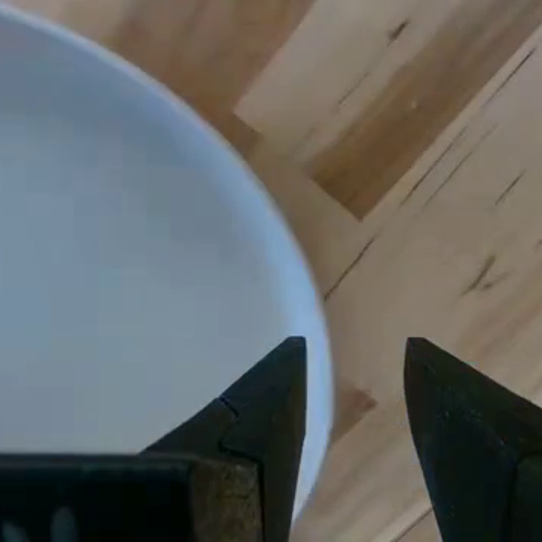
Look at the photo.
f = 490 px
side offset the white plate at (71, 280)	3 in left.
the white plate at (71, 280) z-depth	5 in.
